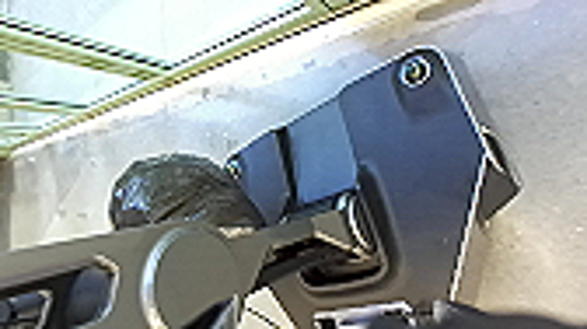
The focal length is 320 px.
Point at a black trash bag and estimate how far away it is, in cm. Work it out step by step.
Position in the image: (172, 187)
Endpoints: (113, 193), (238, 190)
Span in pixels = sqrt((238 - 113)^2 + (193 - 190)^2) = 125 px
True span ≈ 21.6 cm
Depth = focal length * true span / span in pixels = 320 * 21.6 / 125 = 55.3 cm
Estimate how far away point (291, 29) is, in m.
1.067
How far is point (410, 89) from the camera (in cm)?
58.5
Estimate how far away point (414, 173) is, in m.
0.563
